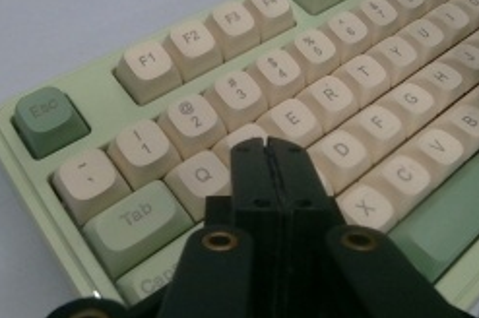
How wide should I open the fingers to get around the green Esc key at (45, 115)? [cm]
Approximately 2.0 centimetres.
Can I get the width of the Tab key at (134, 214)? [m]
Something like 0.017 metres.
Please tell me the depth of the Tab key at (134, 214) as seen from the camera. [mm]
Around 120 millimetres.
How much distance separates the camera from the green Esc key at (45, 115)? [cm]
Depth: 13.1 centimetres.
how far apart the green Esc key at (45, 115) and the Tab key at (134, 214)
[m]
Somewhere around 0.043 metres.
